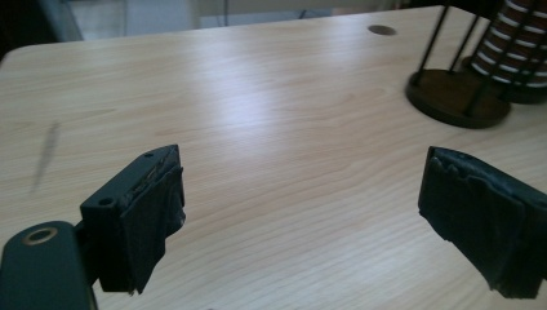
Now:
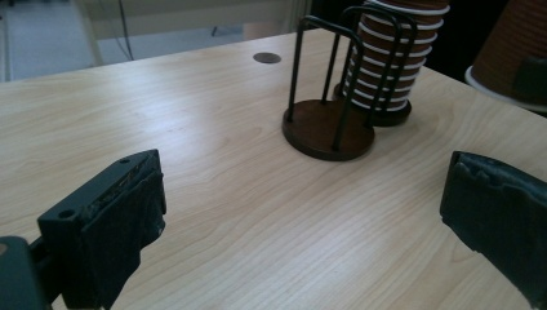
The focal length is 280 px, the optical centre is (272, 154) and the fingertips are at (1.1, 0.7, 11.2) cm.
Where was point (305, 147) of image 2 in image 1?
[433, 110]
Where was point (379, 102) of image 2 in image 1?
[522, 76]
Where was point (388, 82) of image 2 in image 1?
[541, 52]
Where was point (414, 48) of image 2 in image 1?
out of view
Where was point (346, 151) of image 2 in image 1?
[480, 118]
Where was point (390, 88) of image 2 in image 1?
[540, 60]
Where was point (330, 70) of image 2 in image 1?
[464, 43]
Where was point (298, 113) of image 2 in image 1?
[425, 79]
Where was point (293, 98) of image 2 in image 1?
[423, 64]
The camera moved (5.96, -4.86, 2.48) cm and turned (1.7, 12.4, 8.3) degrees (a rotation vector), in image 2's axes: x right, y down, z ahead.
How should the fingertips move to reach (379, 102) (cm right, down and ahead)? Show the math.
Match in image 1: (522, 76)
Lens distortion: small
Corrected for the turn = (522, 76) rotated by (-1.7, -12.4, -8.3) degrees = (418, 69)
Disparity in x = 418 - 379 = 39 px
Pixels from centre = 418 - 272 = 146 px
Depth = (focal length * move right - pixels from centre * move ahead) / disparity = (280 * 5.96 - 146 * 2.48) / 39 = (1668.8 - 362.08) / 39 = 1306.72 / 39 = 33.5 cm
Right of the camera: about 13.0 cm
Down from the camera: about -6.2 cm
Offset = (right, down, depth) - fingertips = (13.0, -6.2, 33.5) - (1.1, 0.7, 11.2) = (11.9, -6.9, 22.3) cm
Between the fingers? no
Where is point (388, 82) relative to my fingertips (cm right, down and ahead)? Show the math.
Match in image 1: (541, 52)
Lens distortion: small
Corrected for the turn = (541, 52) rotated by (-1.7, -12.4, -8.3) degrees = (428, 48)
Disparity in x = 428 - 388 = 40 px
Pixels from centre = 428 - 272 = 156 px
Depth = (focal length * move right - pixels from centre * move ahead) / disparity = (280 * 5.96 - 156 * 2.48) / 40 = (1668.8 - 386.88) / 40 = 1281.92 / 40 = 32.0 cm
Right of the camera: about 13.4 cm
Down from the camera: about -8.3 cm
Offset = (right, down, depth) - fingertips = (13.4, -8.3, 32.0) - (1.1, 0.7, 11.2) = (12.3, -9.0, 20.8) cm
Between the fingers? no
